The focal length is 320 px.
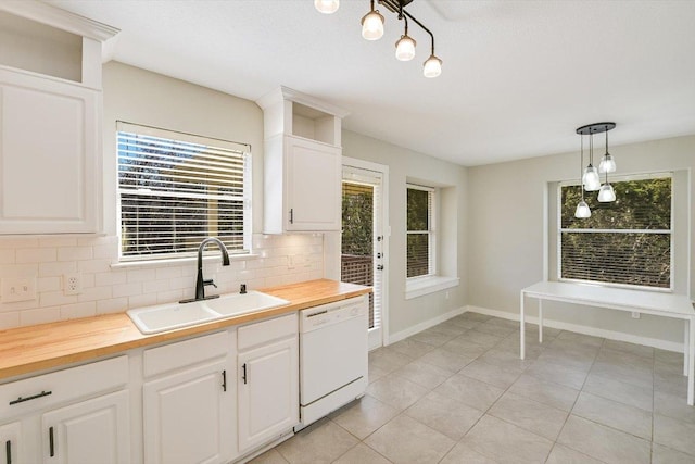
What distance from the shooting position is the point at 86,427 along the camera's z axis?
4.66 ft

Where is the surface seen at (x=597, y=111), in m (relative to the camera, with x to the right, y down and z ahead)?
(2.22, -1.07, 2.84)

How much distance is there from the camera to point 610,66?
2.08m

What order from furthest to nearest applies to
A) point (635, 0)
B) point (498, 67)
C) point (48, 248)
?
point (498, 67) → point (48, 248) → point (635, 0)

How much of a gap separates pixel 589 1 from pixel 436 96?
1.15m

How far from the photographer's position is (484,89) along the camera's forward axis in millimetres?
2434

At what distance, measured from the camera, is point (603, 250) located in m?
4.27

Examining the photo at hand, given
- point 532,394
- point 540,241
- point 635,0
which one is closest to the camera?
point 635,0

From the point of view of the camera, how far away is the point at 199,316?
7.06 feet

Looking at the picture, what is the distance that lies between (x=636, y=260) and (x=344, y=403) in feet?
13.4

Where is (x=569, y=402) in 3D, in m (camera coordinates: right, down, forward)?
(1.84, 1.42, 2.66)

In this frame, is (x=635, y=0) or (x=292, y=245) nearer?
(x=635, y=0)

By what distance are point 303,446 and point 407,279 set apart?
118 inches

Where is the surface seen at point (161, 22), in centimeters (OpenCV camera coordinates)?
(-96, -108, 166)

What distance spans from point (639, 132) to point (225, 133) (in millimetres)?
4225

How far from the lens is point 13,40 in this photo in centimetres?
168

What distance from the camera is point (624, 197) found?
4086 mm

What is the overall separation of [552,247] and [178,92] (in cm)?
496

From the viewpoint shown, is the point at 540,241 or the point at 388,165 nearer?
the point at 388,165

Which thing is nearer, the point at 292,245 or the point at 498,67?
the point at 498,67

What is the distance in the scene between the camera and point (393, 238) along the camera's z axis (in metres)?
4.02

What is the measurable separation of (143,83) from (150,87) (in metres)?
0.04

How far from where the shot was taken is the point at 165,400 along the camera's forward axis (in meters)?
1.65
